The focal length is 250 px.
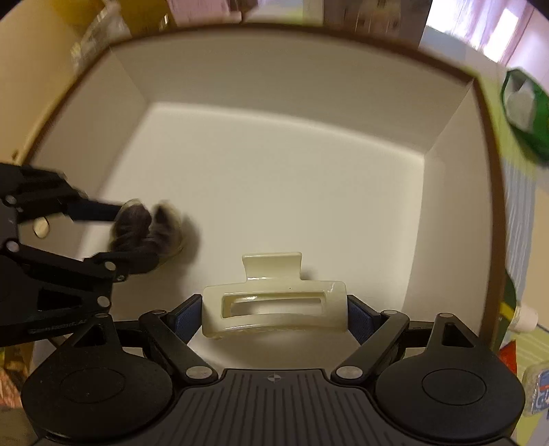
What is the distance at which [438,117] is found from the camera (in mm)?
163

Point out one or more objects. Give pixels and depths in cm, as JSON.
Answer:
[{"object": "cream hair clip", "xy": [274, 302], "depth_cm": 13.5}]

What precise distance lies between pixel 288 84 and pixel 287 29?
0.058 meters

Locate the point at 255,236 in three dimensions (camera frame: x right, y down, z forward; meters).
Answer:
(-0.015, -0.001, 0.213)

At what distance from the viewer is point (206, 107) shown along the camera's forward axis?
0.842 ft

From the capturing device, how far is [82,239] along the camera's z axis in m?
0.233

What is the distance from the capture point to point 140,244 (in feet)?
0.606

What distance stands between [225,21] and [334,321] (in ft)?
0.722

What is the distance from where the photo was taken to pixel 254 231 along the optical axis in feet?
0.701

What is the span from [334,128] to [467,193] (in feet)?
0.483

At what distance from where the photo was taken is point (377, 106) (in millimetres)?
184

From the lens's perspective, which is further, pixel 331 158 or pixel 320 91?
pixel 331 158

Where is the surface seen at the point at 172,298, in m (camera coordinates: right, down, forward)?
(-0.088, 0.053, 0.206)

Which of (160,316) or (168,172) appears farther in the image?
(168,172)

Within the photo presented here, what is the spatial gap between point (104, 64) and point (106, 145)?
0.096 metres

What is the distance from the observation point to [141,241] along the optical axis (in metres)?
0.185

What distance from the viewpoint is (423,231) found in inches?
7.42
